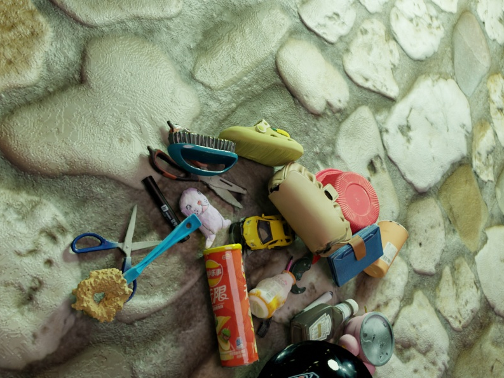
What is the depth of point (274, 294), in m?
1.093
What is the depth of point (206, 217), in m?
1.044
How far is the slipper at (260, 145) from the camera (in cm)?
116.3
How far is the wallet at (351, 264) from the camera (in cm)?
126.0
